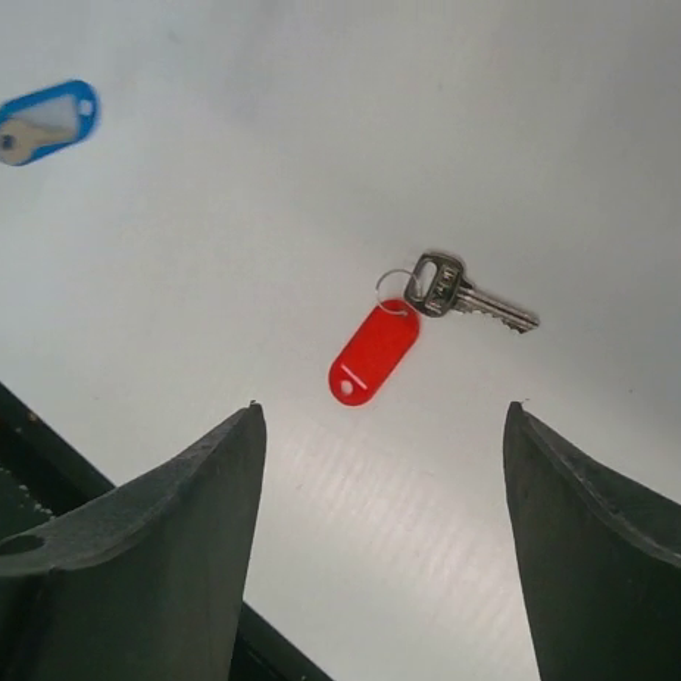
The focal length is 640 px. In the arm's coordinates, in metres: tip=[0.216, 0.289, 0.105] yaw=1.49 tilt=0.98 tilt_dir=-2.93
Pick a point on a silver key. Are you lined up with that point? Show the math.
Silver key: pixel (450, 294)
Going straight down, the gripper lands at: (490, 404)
Gap right in the picture ≈ -0.014 m
Gap up in the picture ≈ 0.042 m
Picture right, in the arm's axes = (cos(yaw), sin(yaw)) = (cos(1.49), sin(1.49)) = (0.081, 0.997)
Picture up, in the arm's axes = (-sin(yaw), cos(yaw)) = (-0.997, 0.081)
Move = gap right × picture right + gap up × picture up = -0.014 × (0.081, 0.997) + 0.042 × (-0.997, 0.081) = (-0.043, -0.011) m
Goal = tip + move = (0.216, 0.289) + (-0.043, -0.011) = (0.173, 0.278) m
Length of the move = √((-0.043)² + (-0.011)²) = 0.044 m
Lined up (within 0.02 m)? 0.044 ≥ 0.02, so no
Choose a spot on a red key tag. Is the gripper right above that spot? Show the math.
Red key tag: pixel (386, 337)
Going straight down, the gripper lands at: (490, 404)
Gap right in the picture ≈ -0.040 m
Gap up in the picture ≈ 0.026 m
Picture right, in the arm's axes = (cos(yaw), sin(yaw)) = (cos(1.49), sin(1.49)) = (0.081, 0.997)
Picture up, in the arm's axes = (-sin(yaw), cos(yaw)) = (-0.997, 0.081)
Move = gap right × picture right + gap up × picture up = -0.040 × (0.081, 0.997) + 0.026 × (-0.997, 0.081) = (-0.029, -0.038) m
Goal = tip + move = (0.216, 0.289) + (-0.029, -0.038) = (0.187, 0.251) m
Length of the move = √((-0.029)² + (-0.038)²) = 0.048 m
Lined up (within 0.02 m)? 0.048 ≥ 0.02, so no
